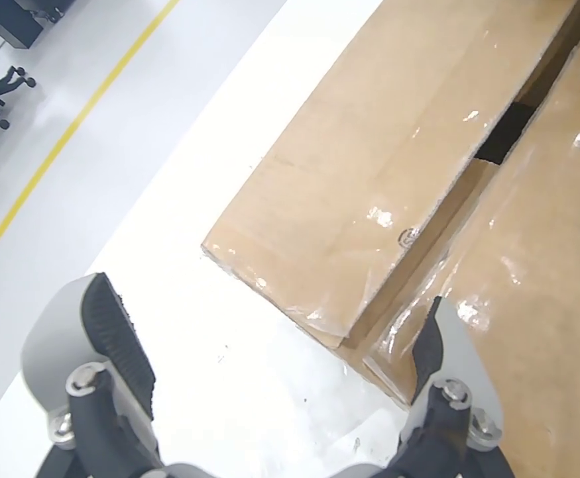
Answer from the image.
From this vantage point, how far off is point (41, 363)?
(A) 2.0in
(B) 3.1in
B
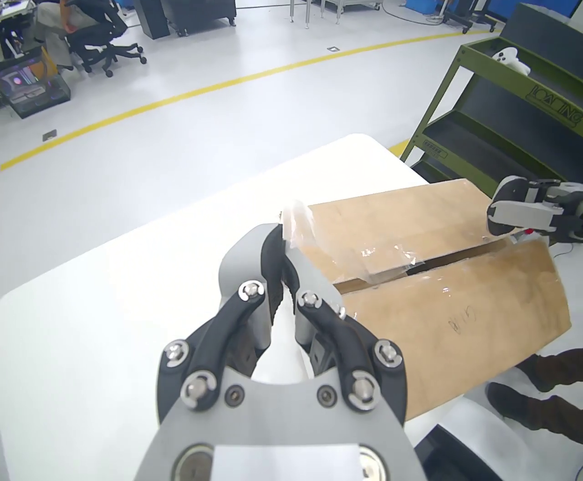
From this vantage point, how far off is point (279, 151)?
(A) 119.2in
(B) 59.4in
B
